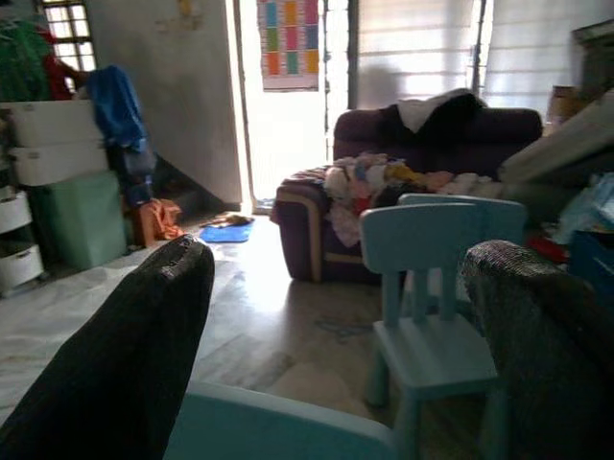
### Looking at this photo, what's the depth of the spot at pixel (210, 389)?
457 mm

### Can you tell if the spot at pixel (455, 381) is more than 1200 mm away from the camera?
no

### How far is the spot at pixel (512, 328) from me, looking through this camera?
82 mm

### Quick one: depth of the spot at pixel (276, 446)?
427 mm

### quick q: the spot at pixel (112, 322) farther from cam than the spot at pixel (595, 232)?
no

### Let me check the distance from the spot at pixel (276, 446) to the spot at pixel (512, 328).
415 mm

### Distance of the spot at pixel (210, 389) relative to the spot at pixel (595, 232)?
947 mm

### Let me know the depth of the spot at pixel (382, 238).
1095 mm

